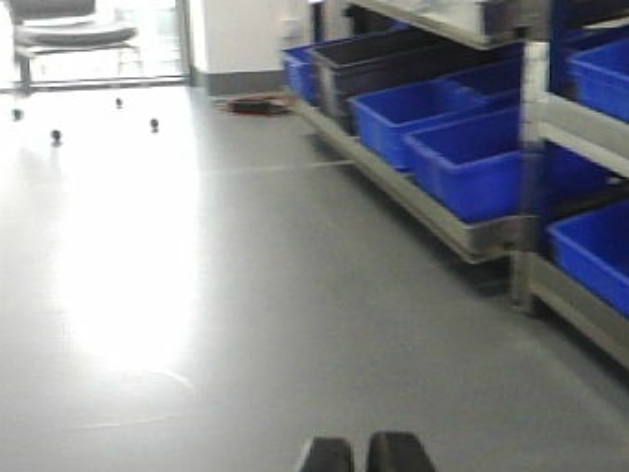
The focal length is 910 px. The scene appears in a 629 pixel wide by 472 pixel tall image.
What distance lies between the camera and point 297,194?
320.3 centimetres

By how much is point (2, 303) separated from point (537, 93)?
4.802 ft

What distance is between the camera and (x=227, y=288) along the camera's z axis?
8.149 ft

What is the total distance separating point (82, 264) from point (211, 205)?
0.589 metres

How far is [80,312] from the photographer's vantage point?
2.372 meters

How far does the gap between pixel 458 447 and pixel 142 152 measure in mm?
2318

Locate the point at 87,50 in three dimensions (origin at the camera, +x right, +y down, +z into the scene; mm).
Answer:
(-973, -797, 4026)

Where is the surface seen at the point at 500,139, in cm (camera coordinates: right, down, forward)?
(54.1, -28.1, 262.2)

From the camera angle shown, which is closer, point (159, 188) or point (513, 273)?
point (513, 273)

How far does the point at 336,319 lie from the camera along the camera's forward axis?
2.294 meters

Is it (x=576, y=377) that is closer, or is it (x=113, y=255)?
(x=576, y=377)

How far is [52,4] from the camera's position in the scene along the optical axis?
420.3cm

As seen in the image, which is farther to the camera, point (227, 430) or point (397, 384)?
point (397, 384)

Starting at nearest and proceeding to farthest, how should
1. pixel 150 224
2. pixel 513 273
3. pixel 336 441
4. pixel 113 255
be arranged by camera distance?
1. pixel 336 441
2. pixel 513 273
3. pixel 113 255
4. pixel 150 224

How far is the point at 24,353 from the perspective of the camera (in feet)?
7.128

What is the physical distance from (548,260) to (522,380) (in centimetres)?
36.7

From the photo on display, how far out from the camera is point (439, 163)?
7.648ft

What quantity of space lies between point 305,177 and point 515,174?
1.194m

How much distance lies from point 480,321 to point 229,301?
2.162 feet

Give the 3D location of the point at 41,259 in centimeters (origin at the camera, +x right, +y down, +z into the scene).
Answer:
(-79.6, 6.9, 271.8)

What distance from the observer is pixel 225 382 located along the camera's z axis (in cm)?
201.5

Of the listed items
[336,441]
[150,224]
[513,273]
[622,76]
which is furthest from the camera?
[150,224]

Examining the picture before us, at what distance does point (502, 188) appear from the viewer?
2305mm
